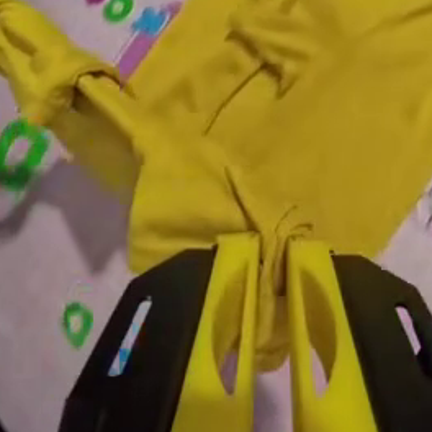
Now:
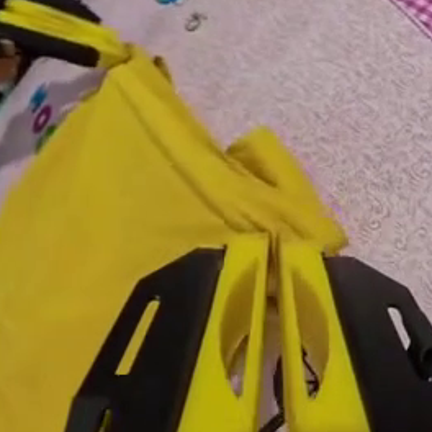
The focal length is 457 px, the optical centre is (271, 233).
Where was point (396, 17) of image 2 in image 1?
out of view
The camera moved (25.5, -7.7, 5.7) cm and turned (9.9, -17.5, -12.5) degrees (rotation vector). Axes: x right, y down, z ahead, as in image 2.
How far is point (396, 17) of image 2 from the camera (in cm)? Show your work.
Same point in image 1: out of view, so can't triangulate
Depth ≈ 25.2 cm
